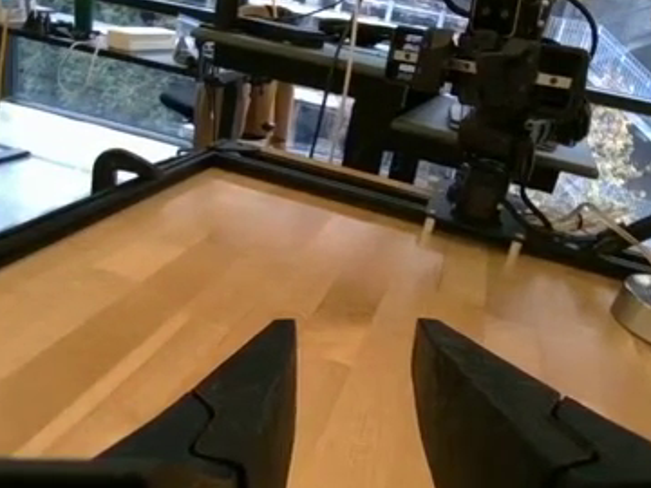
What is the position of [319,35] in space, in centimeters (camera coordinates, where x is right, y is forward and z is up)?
(-1.5, 113.2, 40.4)

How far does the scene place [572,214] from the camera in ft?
2.62

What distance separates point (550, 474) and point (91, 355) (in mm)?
370

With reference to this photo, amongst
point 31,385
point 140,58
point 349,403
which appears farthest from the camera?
point 140,58

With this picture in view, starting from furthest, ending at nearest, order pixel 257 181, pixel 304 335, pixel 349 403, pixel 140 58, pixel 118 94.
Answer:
pixel 118 94
pixel 140 58
pixel 257 181
pixel 304 335
pixel 349 403

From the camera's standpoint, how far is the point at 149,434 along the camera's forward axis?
0.214 feet

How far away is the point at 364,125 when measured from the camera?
3.512 feet

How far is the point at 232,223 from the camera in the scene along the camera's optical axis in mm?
645

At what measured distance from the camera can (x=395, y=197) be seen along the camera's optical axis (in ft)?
2.63

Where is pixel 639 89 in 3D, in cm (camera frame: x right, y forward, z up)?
(141.1, 272.2, 69.9)

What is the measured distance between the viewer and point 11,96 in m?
3.60

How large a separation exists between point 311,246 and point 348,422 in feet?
0.91

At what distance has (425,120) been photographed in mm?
999

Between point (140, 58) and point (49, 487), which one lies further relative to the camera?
point (140, 58)

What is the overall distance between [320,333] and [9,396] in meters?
0.23

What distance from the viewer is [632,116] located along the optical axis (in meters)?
2.77

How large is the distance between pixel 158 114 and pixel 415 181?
269.6cm

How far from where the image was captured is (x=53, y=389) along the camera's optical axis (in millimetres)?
344

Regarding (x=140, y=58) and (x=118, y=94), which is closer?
(x=140, y=58)

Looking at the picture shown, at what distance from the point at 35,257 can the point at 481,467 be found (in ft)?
1.60

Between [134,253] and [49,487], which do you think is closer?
[49,487]

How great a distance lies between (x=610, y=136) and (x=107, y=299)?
9.376ft

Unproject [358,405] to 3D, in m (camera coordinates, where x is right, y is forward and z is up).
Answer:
(0.022, 0.398, -0.110)
